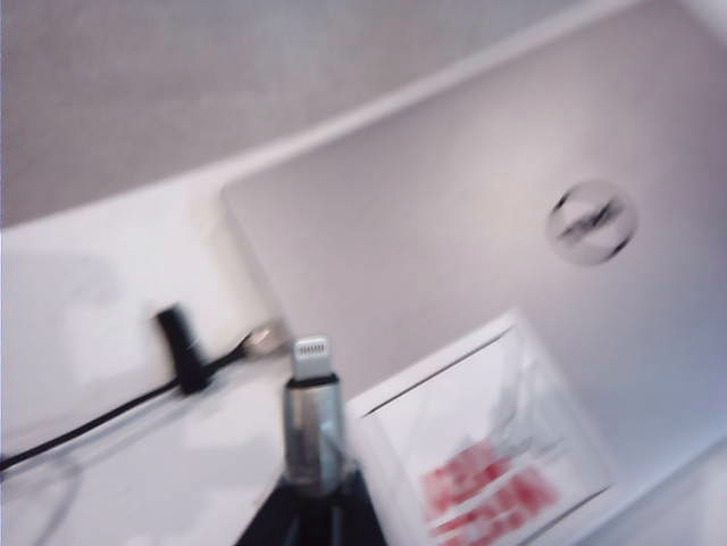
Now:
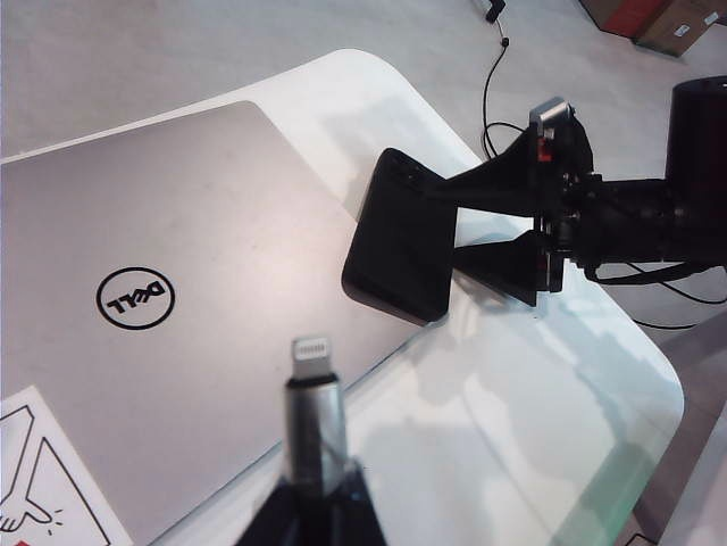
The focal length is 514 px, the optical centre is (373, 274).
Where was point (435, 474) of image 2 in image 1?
out of view
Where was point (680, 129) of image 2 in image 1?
moved
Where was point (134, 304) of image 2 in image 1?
[592, 224]
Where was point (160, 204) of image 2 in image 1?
[594, 114]
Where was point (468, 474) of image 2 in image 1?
out of view
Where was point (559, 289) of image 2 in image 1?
out of view
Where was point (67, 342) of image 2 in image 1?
[537, 263]
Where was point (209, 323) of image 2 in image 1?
[674, 247]
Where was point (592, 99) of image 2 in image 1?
out of view
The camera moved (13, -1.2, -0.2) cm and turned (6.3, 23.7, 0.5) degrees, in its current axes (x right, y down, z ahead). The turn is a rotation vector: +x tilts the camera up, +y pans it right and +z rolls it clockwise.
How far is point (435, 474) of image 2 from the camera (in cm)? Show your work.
Same point in image 1: out of view, so can't triangulate
Estimated depth ≈ 32.9 cm
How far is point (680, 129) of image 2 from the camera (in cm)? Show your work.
Same point in image 1: it moved, so can't triangulate
Estimated depth ≈ 30.3 cm
